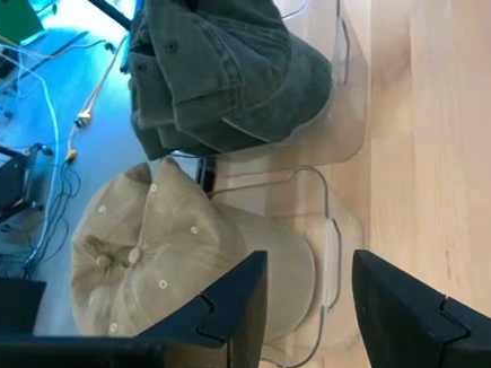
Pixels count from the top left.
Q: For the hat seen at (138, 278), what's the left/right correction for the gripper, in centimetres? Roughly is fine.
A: 14 centimetres to the left, roughly.
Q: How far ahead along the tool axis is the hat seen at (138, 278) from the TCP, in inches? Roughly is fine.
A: The hat seen at (138, 278) is 8 inches ahead.
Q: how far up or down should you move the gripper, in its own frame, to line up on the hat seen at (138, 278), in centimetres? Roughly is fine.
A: Move the gripper 13 centimetres down.
